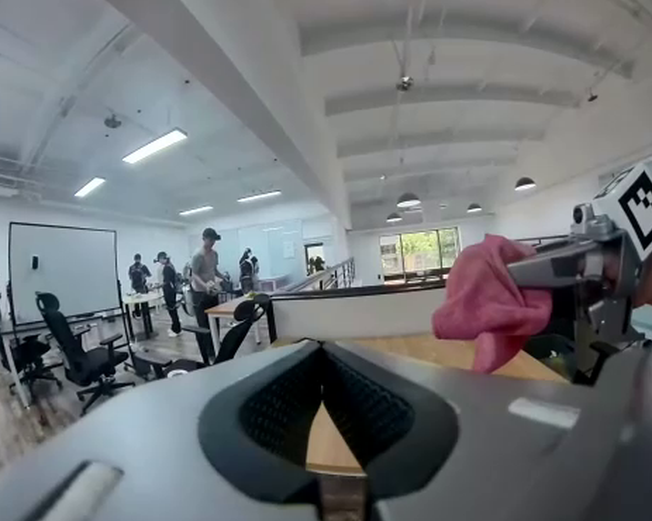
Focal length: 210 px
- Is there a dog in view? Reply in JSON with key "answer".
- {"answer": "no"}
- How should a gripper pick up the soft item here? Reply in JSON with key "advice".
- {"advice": "Pinch a fold of the fabric firmly, then lift slowly so it doesn't snag."}
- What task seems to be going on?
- Robot handling a cloth
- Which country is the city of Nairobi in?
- Kenya
- From where the camera is, is the spot at pixel (496, 176) the more distant one compared to the cloth at (485, 303)?
- Yes.
